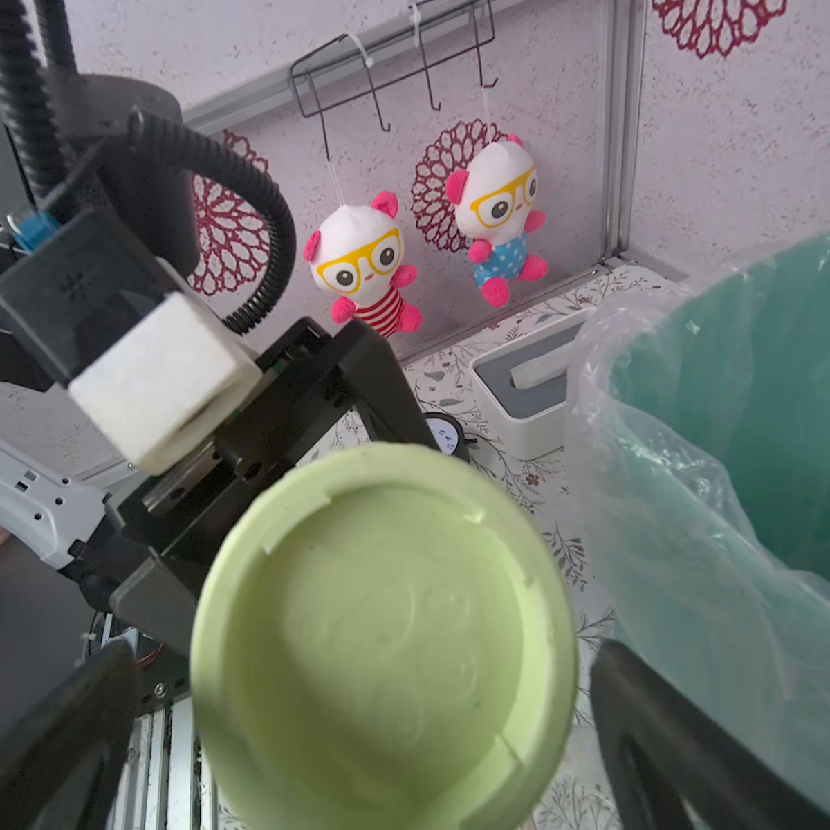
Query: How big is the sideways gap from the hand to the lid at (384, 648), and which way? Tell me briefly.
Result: Probably 0.3 cm to the right.
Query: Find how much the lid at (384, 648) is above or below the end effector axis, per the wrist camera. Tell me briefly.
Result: 0.8 cm up relative to the gripper axis.
